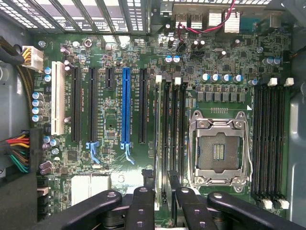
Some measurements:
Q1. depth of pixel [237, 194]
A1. Approx. 24.2 centimetres

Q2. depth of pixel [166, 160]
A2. Approx. 23.7 centimetres

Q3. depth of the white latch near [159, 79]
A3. Approx. 21.8 centimetres

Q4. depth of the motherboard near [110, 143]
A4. Approx. 23.7 centimetres

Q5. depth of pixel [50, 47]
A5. Approx. 23.2 centimetres

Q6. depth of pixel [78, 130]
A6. Approx. 23.3 centimetres

